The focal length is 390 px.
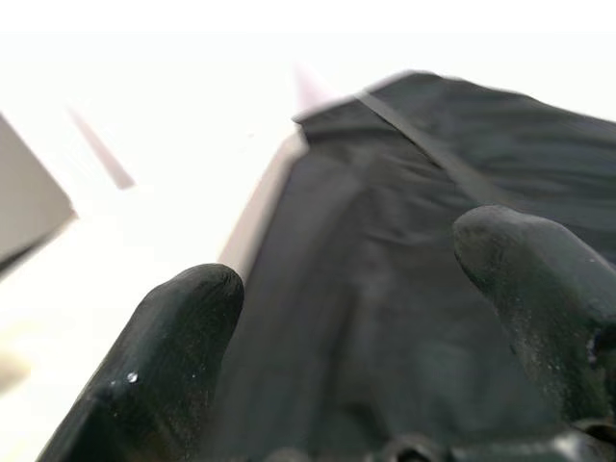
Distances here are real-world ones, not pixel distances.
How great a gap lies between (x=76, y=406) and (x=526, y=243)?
0.08 m

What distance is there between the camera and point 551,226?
77 mm

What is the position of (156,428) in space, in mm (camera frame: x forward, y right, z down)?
(61, -24, 32)

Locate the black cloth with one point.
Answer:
(404, 290)

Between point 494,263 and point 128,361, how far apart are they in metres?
0.07

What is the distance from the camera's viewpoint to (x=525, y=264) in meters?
0.07

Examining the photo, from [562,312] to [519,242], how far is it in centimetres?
1.7

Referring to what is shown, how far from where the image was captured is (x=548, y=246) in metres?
0.07

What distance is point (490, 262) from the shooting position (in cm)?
8.6

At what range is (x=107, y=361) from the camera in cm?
6.3

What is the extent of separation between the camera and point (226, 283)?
0.298ft

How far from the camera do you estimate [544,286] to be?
2.67 inches

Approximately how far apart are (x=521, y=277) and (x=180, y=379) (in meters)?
0.07

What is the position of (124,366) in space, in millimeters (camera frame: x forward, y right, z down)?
(60, -29, 22)

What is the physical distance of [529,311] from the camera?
72 mm
